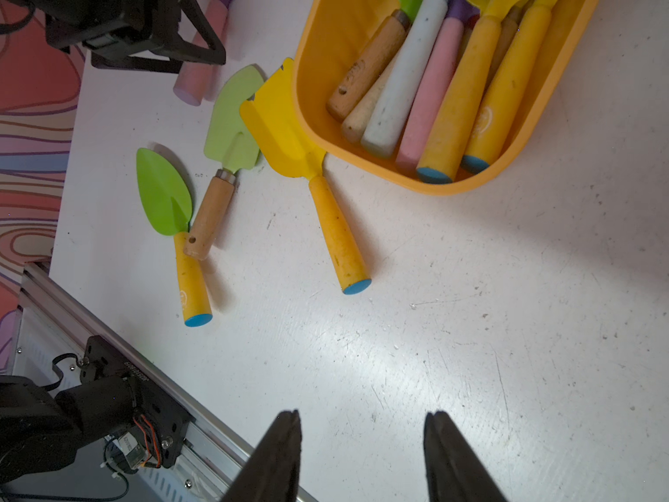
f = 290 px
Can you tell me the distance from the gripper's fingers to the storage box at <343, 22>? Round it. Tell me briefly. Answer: The fingertips are 0.26 m from the storage box.
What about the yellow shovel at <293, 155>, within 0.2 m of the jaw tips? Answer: No
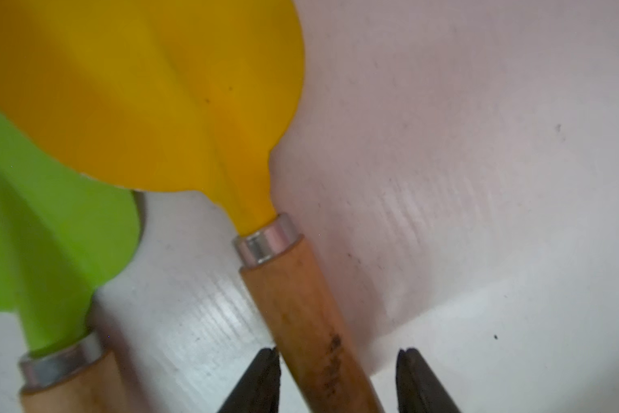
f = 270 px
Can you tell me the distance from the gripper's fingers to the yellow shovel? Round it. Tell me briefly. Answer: The fingertips are 0.10 m from the yellow shovel.
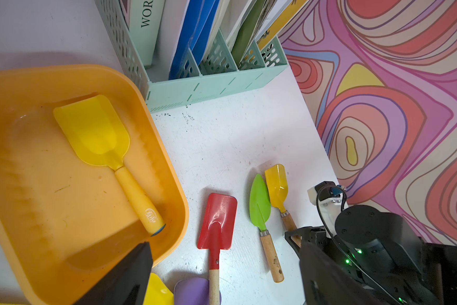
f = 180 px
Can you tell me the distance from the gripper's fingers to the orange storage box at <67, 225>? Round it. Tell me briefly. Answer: The fingertips are 0.24 m from the orange storage box.
